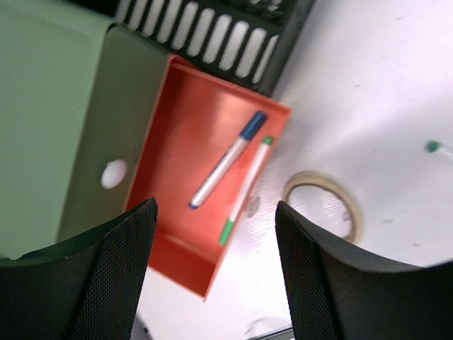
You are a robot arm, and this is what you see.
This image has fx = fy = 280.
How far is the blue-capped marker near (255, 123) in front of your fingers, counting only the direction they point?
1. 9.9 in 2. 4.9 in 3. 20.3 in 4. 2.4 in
2

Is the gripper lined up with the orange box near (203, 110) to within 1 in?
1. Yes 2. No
2

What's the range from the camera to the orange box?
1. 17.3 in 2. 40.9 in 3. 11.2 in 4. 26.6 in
3

